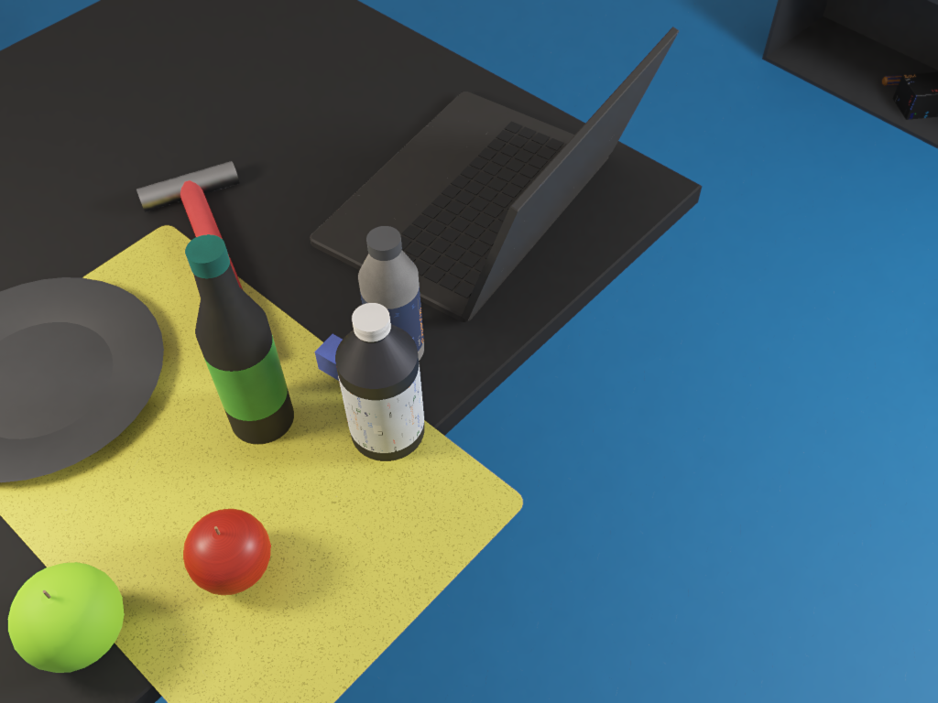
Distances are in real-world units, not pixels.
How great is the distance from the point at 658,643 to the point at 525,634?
20.6 centimetres

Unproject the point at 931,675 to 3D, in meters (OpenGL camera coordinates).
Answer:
(0.700, -0.492, -1.424)

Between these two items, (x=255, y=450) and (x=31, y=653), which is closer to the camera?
(x=31, y=653)

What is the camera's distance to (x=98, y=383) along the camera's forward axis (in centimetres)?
91.6

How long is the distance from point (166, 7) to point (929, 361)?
57.72 inches

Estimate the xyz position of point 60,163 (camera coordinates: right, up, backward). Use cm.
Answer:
(-48.6, 22.4, -112.0)

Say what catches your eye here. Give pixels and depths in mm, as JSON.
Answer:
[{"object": "bottle", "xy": [238, 347], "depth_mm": 765}]

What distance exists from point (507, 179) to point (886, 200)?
4.312 ft

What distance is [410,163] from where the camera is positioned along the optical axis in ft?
3.59

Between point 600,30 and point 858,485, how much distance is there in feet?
4.55

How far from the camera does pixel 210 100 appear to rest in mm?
1189

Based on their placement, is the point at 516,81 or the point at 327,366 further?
the point at 516,81

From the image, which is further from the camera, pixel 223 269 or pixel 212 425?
pixel 212 425

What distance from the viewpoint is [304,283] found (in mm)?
998

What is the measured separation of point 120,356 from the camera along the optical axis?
93.2 centimetres

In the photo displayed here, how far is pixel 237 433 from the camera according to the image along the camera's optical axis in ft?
2.86

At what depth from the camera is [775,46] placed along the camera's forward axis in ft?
7.72

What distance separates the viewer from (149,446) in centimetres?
87.6
